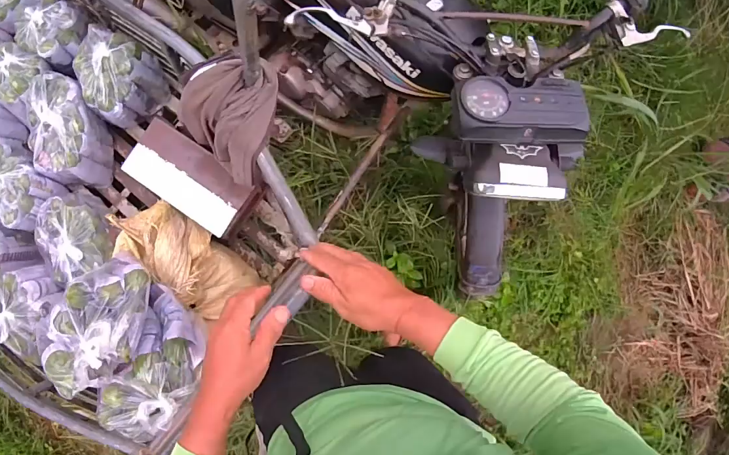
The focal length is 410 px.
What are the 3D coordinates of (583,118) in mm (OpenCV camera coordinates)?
(356, -183, 567)

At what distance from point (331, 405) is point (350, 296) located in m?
0.181

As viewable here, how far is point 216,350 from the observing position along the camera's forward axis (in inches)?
16.20

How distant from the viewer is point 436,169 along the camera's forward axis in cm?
114.5

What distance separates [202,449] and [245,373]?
0.331ft

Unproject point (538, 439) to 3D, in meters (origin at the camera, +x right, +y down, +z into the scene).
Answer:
(0.187, 0.210, 0.347)

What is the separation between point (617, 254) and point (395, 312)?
163.9cm

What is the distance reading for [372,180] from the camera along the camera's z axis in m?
1.219

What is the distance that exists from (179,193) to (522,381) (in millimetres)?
774

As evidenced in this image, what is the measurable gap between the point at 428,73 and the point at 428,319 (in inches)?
18.47

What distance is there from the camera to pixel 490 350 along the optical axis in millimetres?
418

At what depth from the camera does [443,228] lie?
4.064 feet

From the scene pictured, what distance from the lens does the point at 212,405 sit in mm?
382

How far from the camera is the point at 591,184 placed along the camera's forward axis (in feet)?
4.928

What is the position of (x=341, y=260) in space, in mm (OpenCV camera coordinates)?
(-29, 41, 503)

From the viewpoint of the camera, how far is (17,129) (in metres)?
0.826

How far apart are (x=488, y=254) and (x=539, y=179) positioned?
340 mm

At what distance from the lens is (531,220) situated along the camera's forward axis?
1.479 m
